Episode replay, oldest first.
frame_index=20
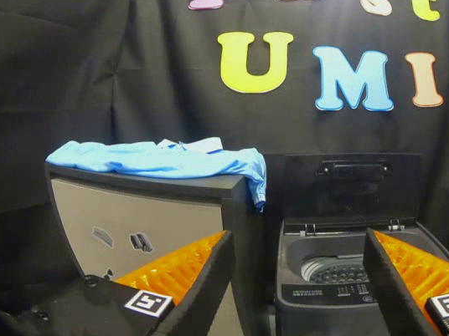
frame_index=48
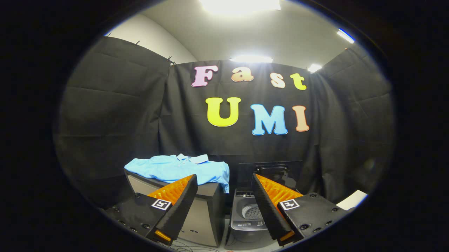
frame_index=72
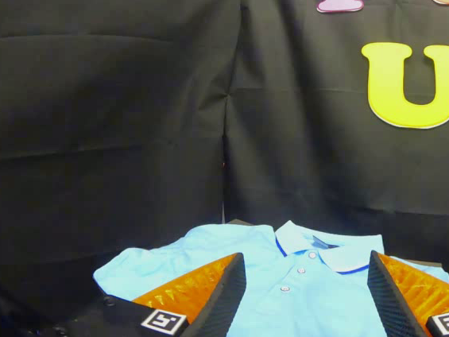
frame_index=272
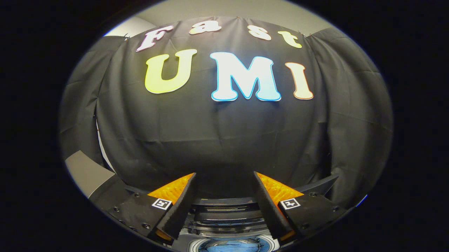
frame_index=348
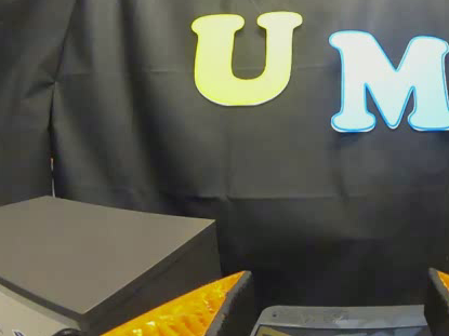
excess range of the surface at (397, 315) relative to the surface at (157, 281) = 0.110 m
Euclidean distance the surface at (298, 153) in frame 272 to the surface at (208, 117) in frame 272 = 0.621 m
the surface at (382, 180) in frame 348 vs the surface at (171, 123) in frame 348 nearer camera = the surface at (382, 180) in frame 348
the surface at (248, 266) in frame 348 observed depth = 0.943 m
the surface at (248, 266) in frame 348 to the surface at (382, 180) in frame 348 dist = 0.456 m
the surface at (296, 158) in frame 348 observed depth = 0.869 m
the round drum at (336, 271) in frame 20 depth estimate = 0.584 m
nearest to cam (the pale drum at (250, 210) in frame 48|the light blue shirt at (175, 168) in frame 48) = the light blue shirt
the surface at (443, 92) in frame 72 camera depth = 0.482 m
